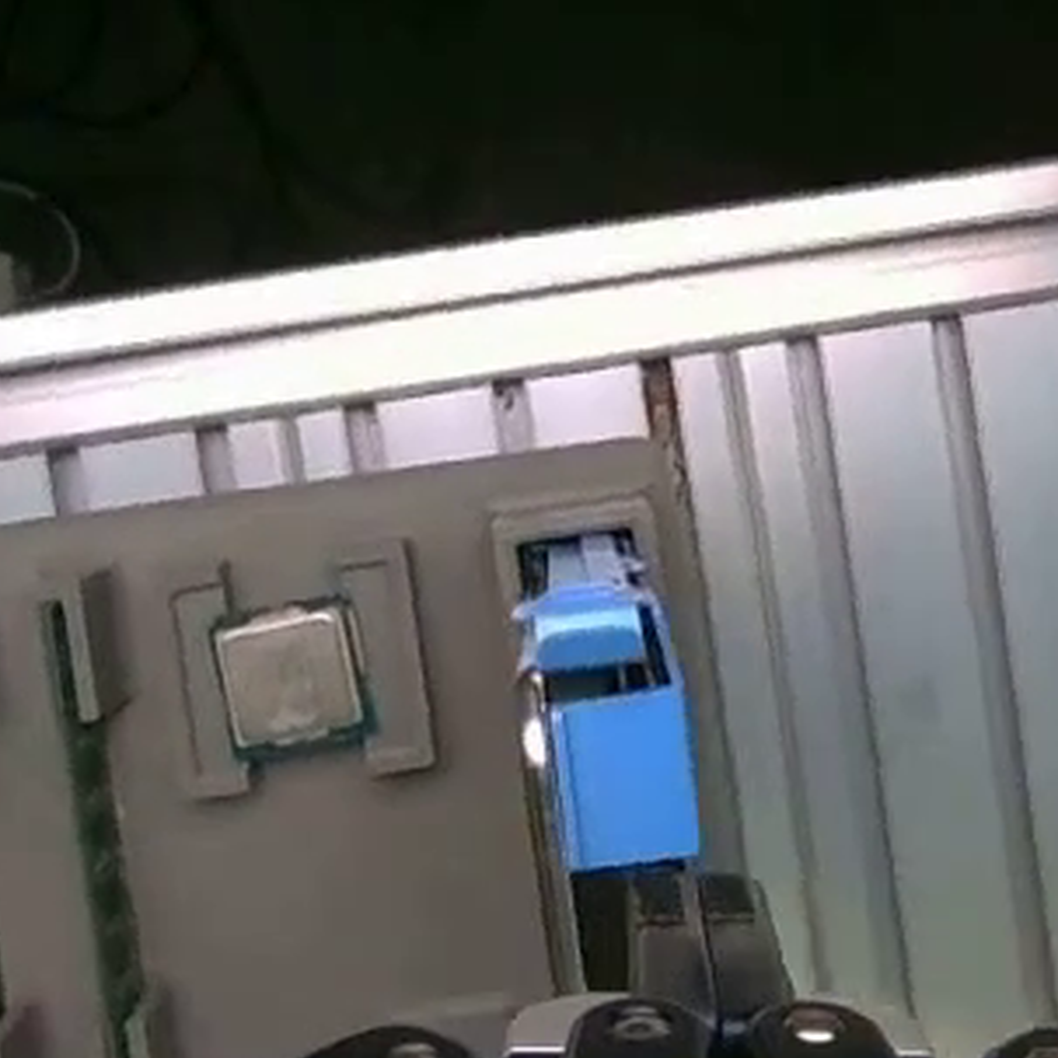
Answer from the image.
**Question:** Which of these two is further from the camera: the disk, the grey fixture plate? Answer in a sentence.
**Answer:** That's the grey fixture plate.

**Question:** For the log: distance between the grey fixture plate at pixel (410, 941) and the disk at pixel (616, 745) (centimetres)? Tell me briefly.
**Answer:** Straight line: 18.1 centimeters.

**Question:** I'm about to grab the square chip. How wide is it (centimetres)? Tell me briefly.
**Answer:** roughly 3.3 centimeters

